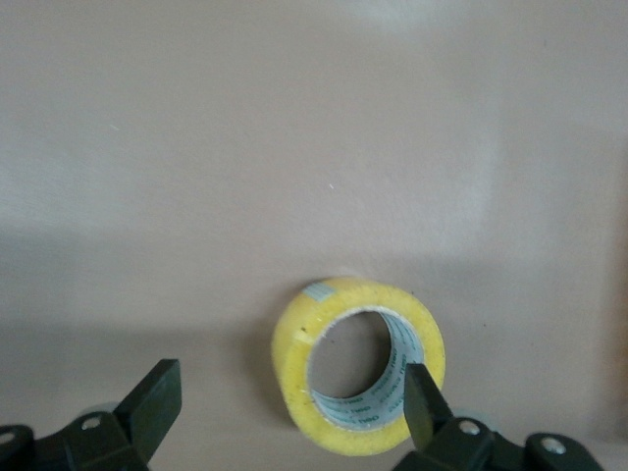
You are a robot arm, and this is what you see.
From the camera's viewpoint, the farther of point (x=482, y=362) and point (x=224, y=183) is point (x=482, y=362).
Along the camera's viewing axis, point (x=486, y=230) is 12.4 inches out.
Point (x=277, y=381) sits 10.8 inches from the camera.
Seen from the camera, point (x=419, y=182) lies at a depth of 11.8 inches.
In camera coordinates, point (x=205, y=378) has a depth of 10.3 inches.
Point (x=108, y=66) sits 9.7 inches from the camera.
